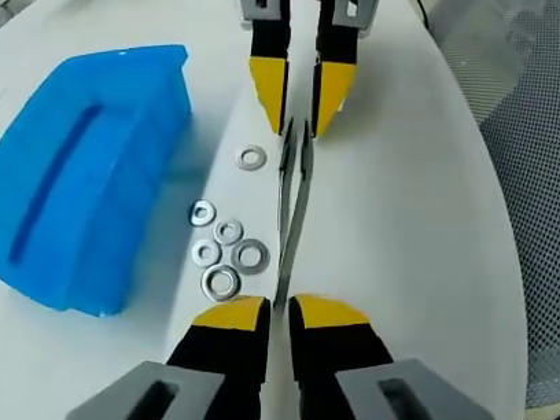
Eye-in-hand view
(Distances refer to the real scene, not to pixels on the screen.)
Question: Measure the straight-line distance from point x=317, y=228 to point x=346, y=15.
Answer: The real-world distance between point x=317, y=228 and point x=346, y=15 is approximately 12.0 cm.

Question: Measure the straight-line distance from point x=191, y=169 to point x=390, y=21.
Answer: The real-world distance between point x=191, y=169 and point x=390, y=21 is approximately 30.2 cm.

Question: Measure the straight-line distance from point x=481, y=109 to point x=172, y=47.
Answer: The real-world distance between point x=481, y=109 and point x=172, y=47 is approximately 30.2 cm.

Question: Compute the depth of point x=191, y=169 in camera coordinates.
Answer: Point x=191, y=169 is at a depth of 17.4 cm.

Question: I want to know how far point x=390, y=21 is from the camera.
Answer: Point x=390, y=21 is at a depth of 28.4 cm.

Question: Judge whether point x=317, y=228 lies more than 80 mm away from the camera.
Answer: Yes.

